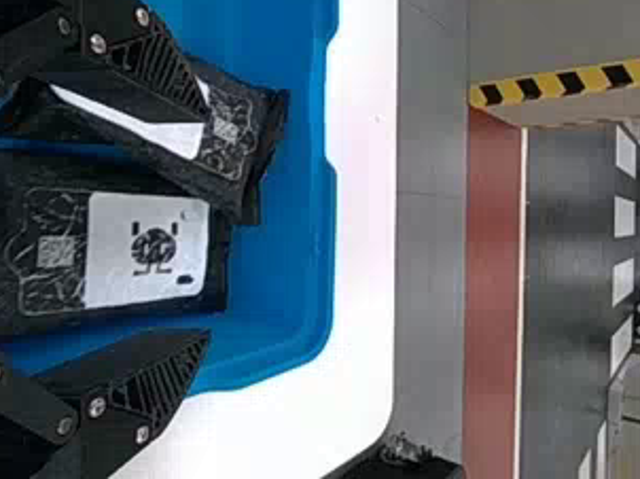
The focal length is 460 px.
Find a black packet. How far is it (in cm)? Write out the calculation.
Position in the image: (109, 246)
Opposite edges: (106, 319), (109, 165)
Span in the image = √((109 - 106)² + (319 - 165)²) = 154 px
Physical span ≈ 7.8 cm
Depth = focal length · physical span / span in the image = 460 · 7.8 / 154 = 23.3 cm
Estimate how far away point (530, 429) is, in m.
3.362
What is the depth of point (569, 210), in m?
4.099
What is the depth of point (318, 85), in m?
0.290
